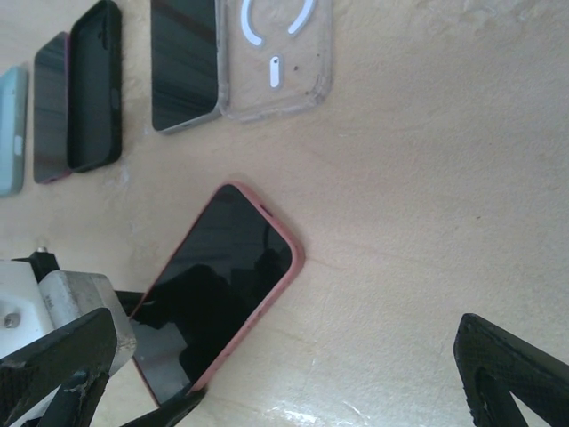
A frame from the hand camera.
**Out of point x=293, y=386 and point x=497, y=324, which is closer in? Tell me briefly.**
Should be point x=497, y=324.

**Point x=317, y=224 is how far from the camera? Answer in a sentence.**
Point x=317, y=224 sits about 0.190 meters away.

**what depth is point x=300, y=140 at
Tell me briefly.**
About 0.201 meters.

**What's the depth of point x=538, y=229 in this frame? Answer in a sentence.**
The depth is 0.138 meters.

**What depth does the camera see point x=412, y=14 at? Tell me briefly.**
Estimated at 0.172 meters.

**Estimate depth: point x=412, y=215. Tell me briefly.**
0.164 meters from the camera.

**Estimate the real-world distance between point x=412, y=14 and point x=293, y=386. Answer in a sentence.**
That's roughly 0.202 meters.

